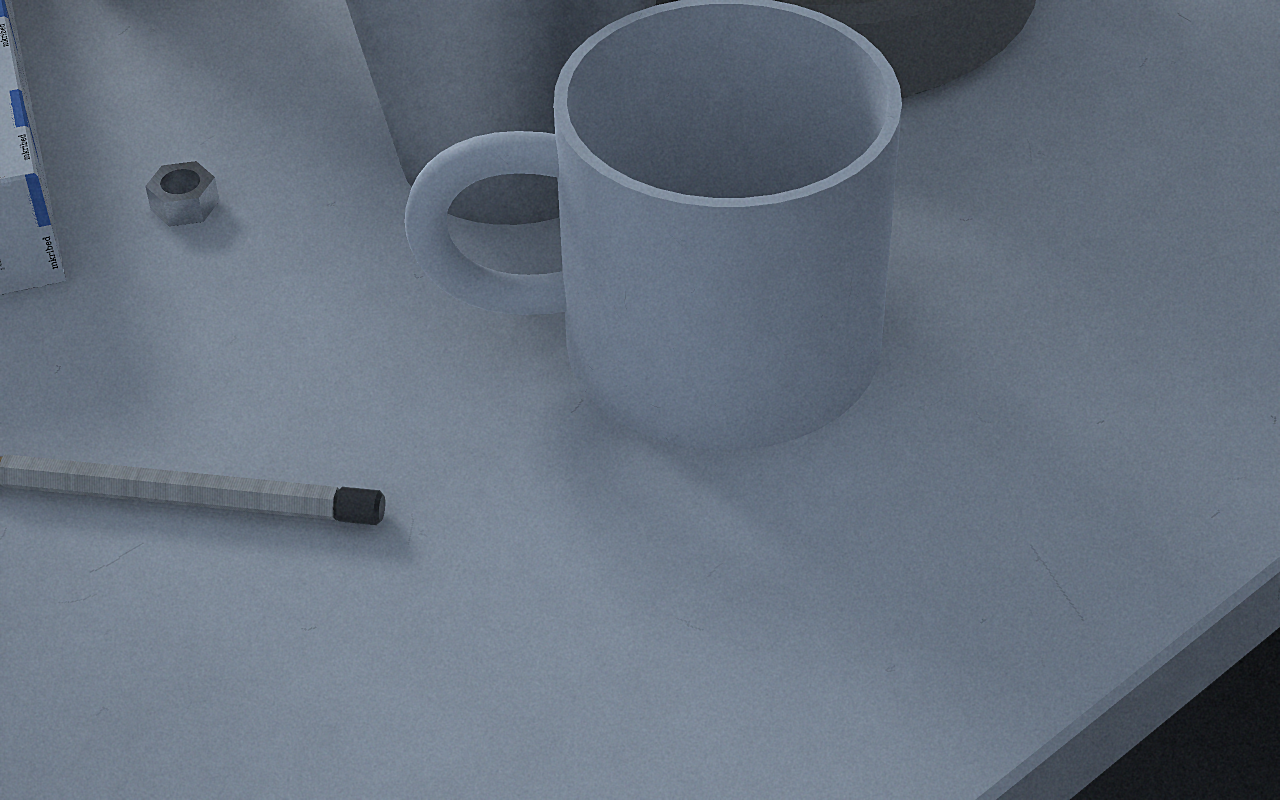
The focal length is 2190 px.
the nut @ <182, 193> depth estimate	59.5cm
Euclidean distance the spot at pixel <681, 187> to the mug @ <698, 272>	8.2cm
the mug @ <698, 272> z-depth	48.5cm
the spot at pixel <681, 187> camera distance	56.2cm
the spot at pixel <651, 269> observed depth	48.8cm
